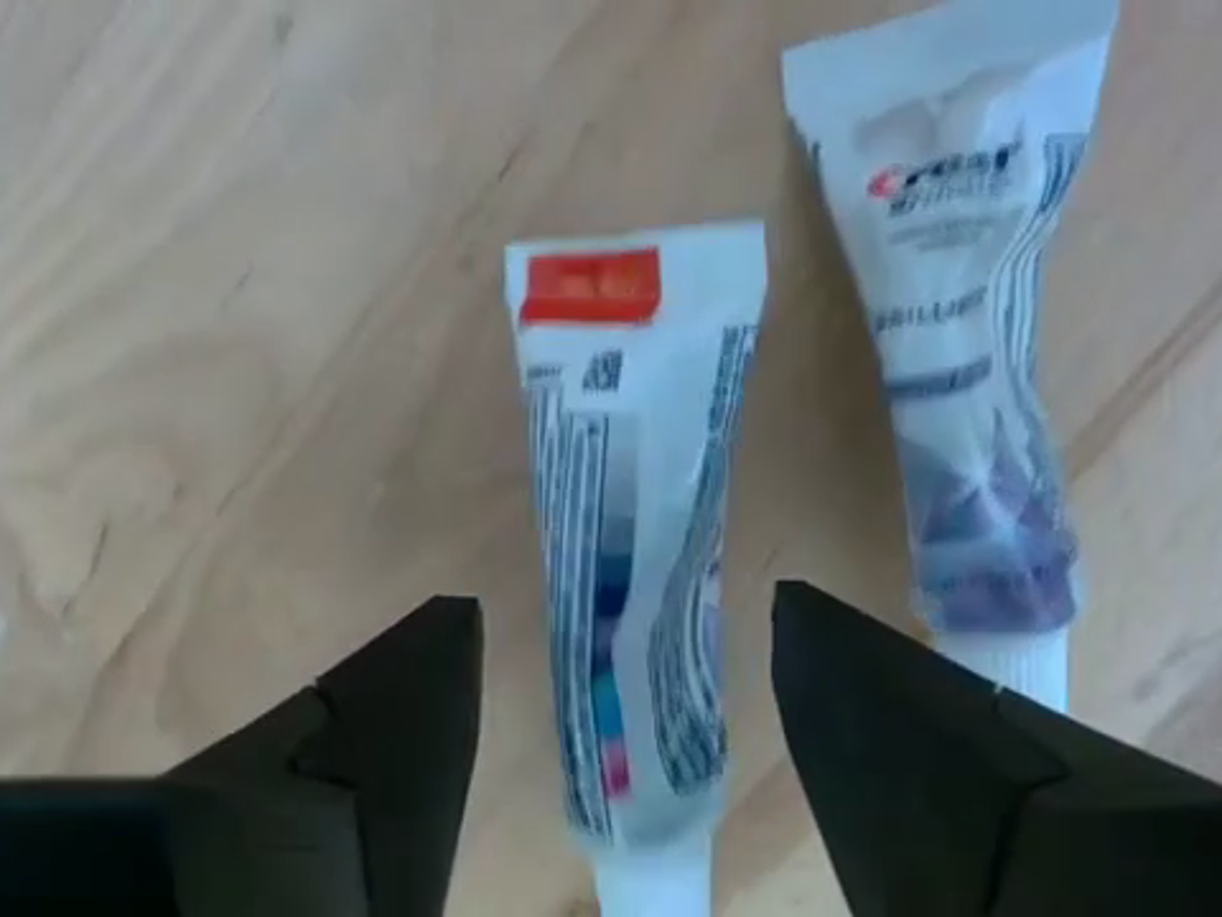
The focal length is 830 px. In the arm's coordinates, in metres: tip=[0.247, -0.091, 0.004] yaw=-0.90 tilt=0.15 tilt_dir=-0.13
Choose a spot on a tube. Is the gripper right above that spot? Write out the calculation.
Tube: at (637, 658)
Going straight down, the gripper lands at: (622, 610)
Gap right in the picture ≈ 0.001 m
Gap up in the picture ≈ -0.003 m
Picture right, in the arm's axes = (cos(yaw), sin(yaw)) = (cos(-0.90), sin(-0.90)) = (0.622, -0.783)
Picture up, in the arm's axes = (-sin(yaw), cos(yaw)) = (0.783, 0.622)
Move = gap right * picture right + gap up * picture up = 0.001 * (0.622, -0.783) + (-0.003) * (0.783, 0.622) = (-0.002, -0.003) m
Goal = tip + move = (0.247, -0.091) + (-0.002, -0.003) = (0.245, -0.094) m
Length of the move = sqrt((-0.002)^2 + (-0.003)^2) = 0.004 m
Lined up (within 0.02 m)? 0.004 < 0.02, so yes
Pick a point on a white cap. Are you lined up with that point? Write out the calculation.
White cap: at (1017, 661)
Going straight down, the gripper lands at: (622, 610)
Gap right in the picture ≈ 0.054 m
Gap up in the picture ≈ -0.008 m
Picture right, in the arm's axes = (cos(yaw), sin(yaw)) = (cos(-0.90), sin(-0.90)) = (0.622, -0.783)
Picture up, in the arm's axes = (-sin(yaw), cos(yaw)) = (0.783, 0.622)
Move = gap right * picture right + gap up * picture up = 0.054 * (0.622, -0.783) + (-0.008) * (0.783, 0.622) = (0.027, -0.047) m
Goal = tip + move = (0.247, -0.091) + (0.027, -0.047) = (0.274, -0.138) m
Length of the move = sqrt(0.027^2 + (-0.047)^2) = 0.054 m
Lined up (within 0.02 m)? 0.054 >= 0.02, so no
